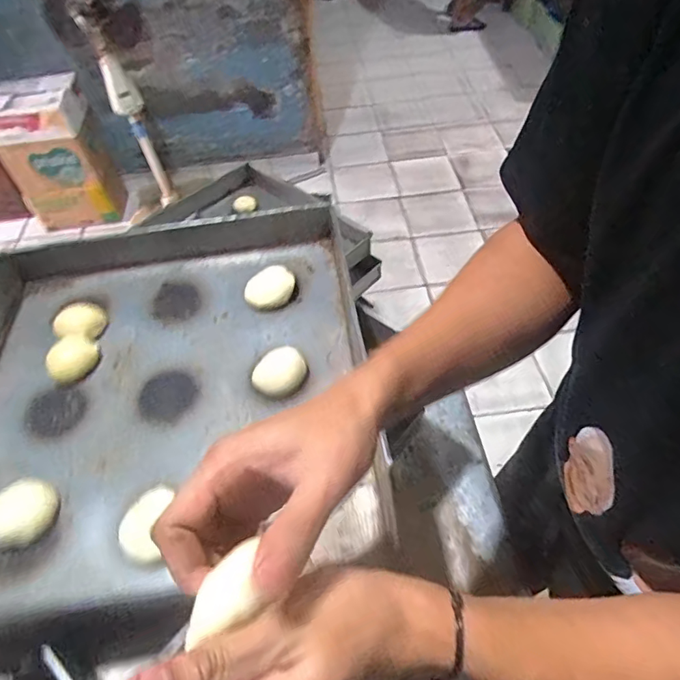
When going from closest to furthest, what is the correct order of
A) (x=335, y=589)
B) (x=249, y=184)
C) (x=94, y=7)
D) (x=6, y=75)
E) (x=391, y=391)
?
(x=335, y=589), (x=391, y=391), (x=249, y=184), (x=94, y=7), (x=6, y=75)

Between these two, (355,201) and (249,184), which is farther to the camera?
(355,201)

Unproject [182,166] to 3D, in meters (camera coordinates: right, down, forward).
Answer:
(-0.727, -0.803, 2.308)

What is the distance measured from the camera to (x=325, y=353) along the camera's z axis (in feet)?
1.936

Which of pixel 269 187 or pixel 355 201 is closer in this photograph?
pixel 269 187

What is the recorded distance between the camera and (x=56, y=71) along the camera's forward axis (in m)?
1.971

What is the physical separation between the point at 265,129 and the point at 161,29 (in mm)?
546

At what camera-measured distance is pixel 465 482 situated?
0.725 m

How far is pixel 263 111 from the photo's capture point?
2.236m

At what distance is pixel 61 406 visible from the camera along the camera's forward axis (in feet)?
1.865

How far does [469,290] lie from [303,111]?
2202mm

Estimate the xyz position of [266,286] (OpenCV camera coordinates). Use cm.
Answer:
(-9.4, -6.9, 63.7)

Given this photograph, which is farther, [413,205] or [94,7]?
[413,205]

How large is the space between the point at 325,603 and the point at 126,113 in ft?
7.039

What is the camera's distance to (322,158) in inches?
96.74

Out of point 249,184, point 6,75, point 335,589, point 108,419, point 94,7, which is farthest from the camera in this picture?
point 6,75

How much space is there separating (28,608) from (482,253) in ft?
1.653

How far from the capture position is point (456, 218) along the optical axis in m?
2.193

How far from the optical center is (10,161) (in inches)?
84.18

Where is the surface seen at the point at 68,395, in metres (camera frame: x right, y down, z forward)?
(-0.314, 0.064, 0.578)

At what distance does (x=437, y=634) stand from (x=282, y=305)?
44.8cm

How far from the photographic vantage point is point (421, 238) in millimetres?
2112

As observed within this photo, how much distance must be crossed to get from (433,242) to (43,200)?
1744 mm
